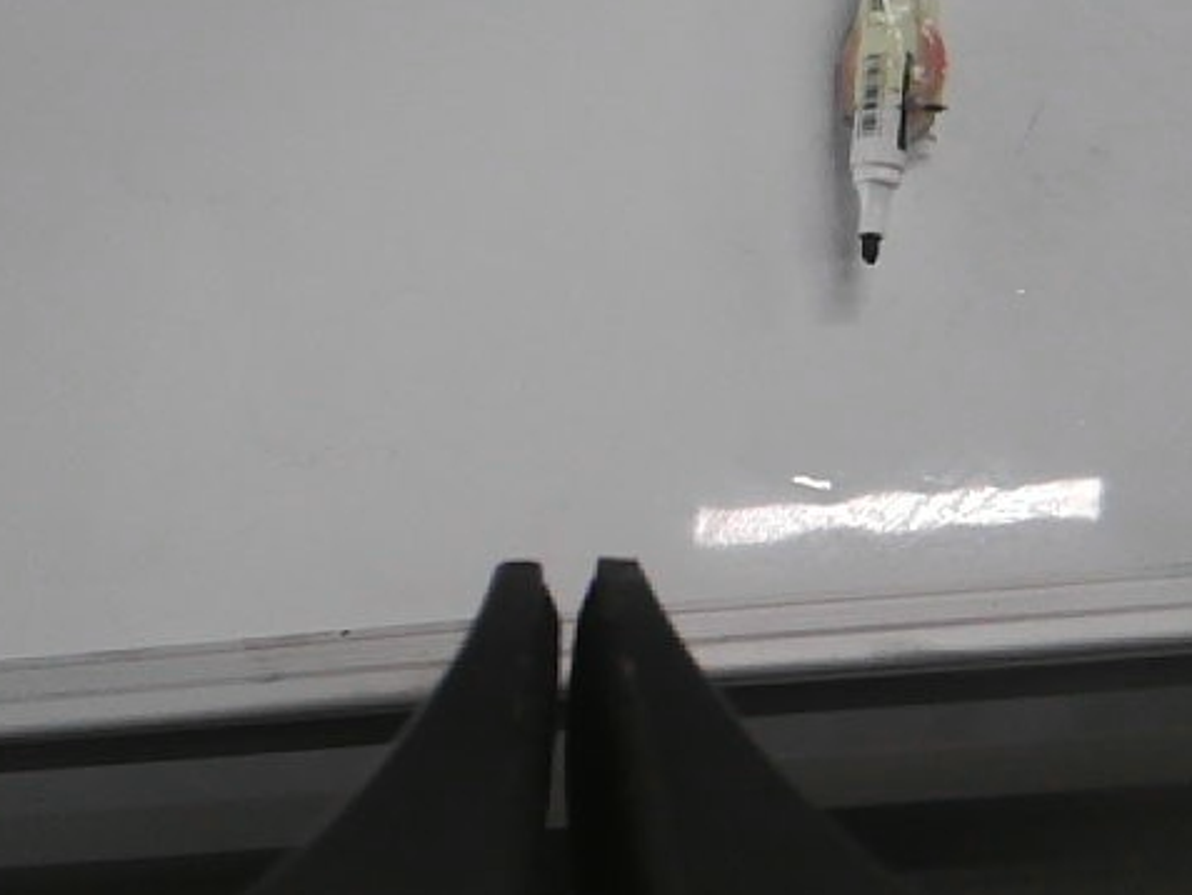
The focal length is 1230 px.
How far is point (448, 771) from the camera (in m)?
0.078
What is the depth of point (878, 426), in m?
0.336
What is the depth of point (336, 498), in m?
0.337
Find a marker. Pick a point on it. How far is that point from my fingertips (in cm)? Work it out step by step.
Where the fingertips would meet: at (562, 650), depth ≈ 11.6 cm
Marker: at (895, 68), depth ≈ 33.8 cm
Ahead = object depth − fingertip depth = 33.8 − 11.6 = 22.2 cm
Right of the fingertips ≈ 9.0 cm
Down from the fingertips ≈ -9.6 cm
Distance = √(ahead² + right² + down²) = √(22.2² + 9.0² + (-9.6)²) = 25.8 cm
